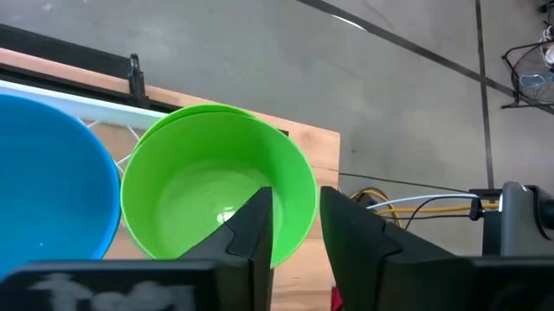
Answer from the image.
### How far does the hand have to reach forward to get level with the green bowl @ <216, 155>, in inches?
4.7

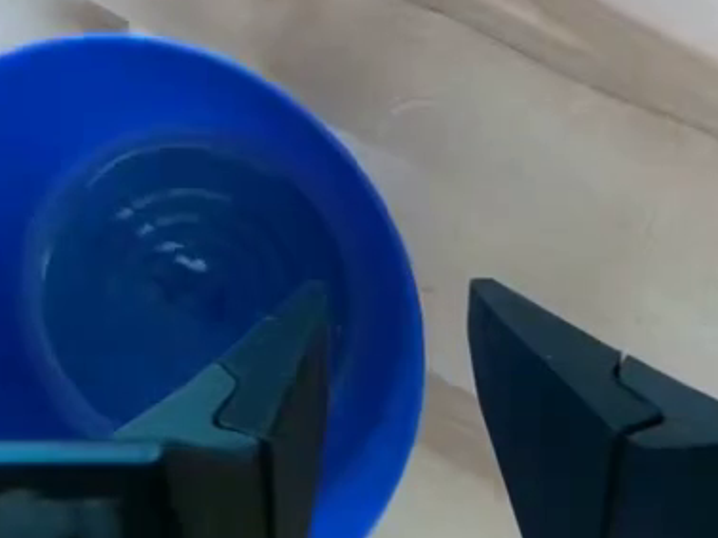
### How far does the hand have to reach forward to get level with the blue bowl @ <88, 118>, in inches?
2.0

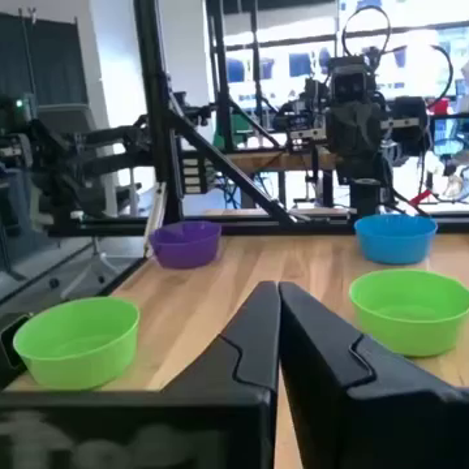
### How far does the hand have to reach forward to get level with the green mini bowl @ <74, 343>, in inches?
11.5

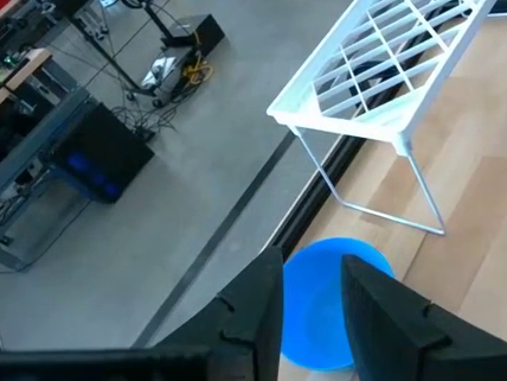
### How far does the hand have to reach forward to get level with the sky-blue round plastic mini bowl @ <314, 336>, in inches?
7.9

